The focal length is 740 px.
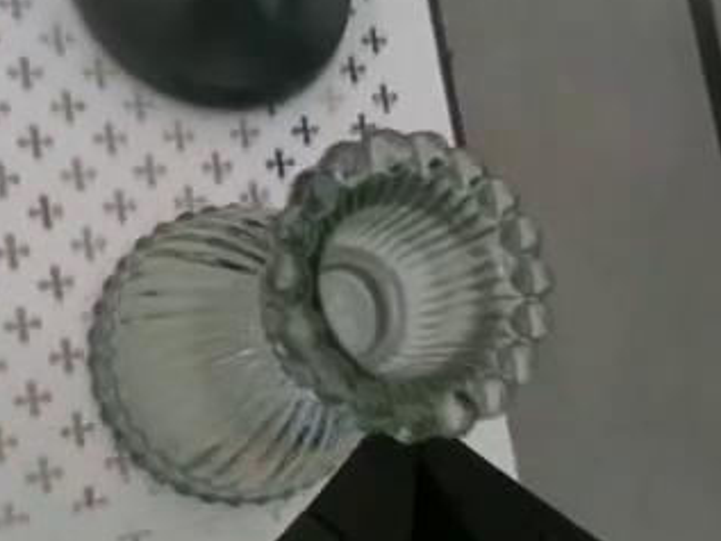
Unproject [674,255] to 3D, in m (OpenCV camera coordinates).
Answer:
(0.616, -0.027, 1.470)

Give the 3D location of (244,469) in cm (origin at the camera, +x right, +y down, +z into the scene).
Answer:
(-2.3, 3.9, 14.3)

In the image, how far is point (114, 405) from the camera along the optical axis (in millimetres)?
150

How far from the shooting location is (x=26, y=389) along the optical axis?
149 mm

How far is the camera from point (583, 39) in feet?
4.90

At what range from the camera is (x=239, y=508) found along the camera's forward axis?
16.1 centimetres

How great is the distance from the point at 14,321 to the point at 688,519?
4.813 ft

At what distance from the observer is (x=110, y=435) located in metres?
0.15

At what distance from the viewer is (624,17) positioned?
1.55m

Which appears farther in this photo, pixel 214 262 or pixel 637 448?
pixel 637 448

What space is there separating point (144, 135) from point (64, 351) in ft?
0.17

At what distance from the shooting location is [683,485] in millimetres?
1374

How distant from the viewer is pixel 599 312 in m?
1.37

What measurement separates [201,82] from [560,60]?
55.05 inches

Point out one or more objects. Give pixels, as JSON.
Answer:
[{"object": "ribbed grey-green glass bottle-shaped holder", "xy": [292, 355]}]

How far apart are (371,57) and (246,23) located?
4.0 centimetres

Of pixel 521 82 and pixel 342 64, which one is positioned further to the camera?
pixel 521 82

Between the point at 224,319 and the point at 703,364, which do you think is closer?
the point at 224,319
